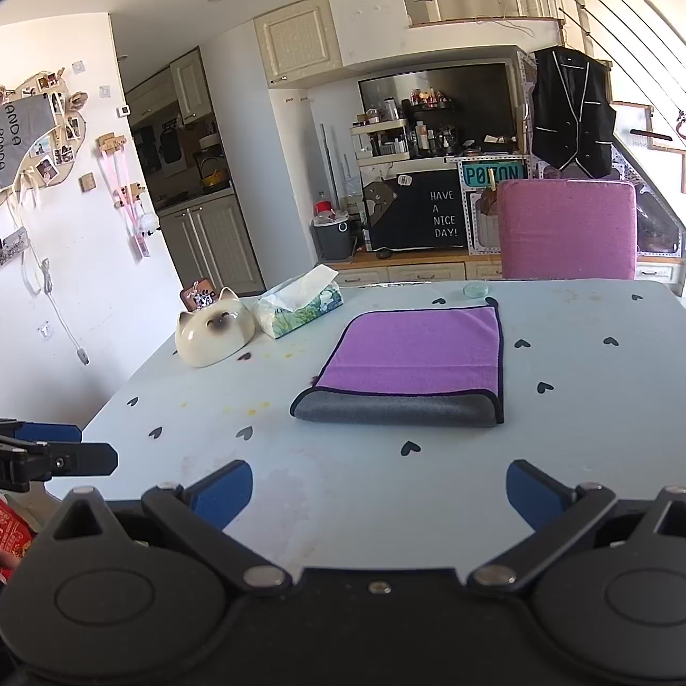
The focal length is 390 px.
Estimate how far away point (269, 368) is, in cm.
70.3
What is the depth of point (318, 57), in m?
1.651
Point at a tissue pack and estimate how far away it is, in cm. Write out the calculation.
Position in the image: (299, 301)
Opposite edges: (258, 322), (335, 282)
Apparent size = √((335 − 258)² + (322 − 282)²) = 87 px
Real size ≈ 18.2 cm
Depth = focal length × real size ÷ apparent size = 390 × 18.2 ÷ 87 = 81.6 cm
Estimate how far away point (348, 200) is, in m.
2.631
